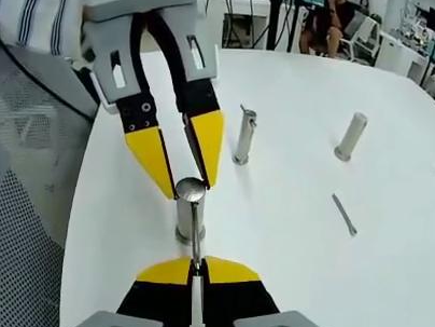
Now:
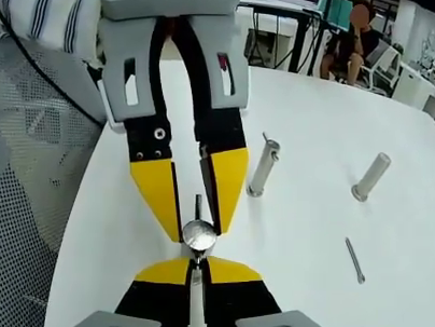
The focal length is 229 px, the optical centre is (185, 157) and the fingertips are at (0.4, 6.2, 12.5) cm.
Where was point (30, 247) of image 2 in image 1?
[38, 246]
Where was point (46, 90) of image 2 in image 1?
[35, 95]
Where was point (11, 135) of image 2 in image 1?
[7, 141]
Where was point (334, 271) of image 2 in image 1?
[323, 227]
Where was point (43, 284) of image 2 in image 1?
[54, 282]
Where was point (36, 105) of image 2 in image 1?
[24, 113]
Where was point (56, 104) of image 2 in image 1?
[44, 110]
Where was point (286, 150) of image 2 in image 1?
[267, 121]
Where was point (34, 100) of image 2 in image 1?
[22, 109]
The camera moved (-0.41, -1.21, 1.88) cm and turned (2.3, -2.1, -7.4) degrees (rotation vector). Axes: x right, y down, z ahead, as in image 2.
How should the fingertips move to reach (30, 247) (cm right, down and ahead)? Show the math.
Same point in image 1: (38, 246)
Lens distortion: too large to triangulate
Depth by eye ≈ 16.9 cm
Right of the camera ≈ -14.8 cm
Down from the camera ≈ 8.6 cm
Offset = (right, down, depth) − fingertips = (-14.8, 8.6, 16.9) − (0.4, 6.2, 12.5) = (-15.2, 2.4, 4.4) cm
Between the fingers? no
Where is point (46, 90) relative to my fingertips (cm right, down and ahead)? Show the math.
Same point in image 1: (35, 95)
Lens distortion: too large to triangulate
Depth by eye ≈ 22.1 cm
Right of the camera ≈ -16.1 cm
Down from the camera ≈ -7.8 cm
Offset = (right, down, depth) − fingertips = (-16.1, -7.8, 22.1) − (0.4, 6.2, 12.5) = (-16.5, -14.0, 9.6) cm
Between the fingers? no
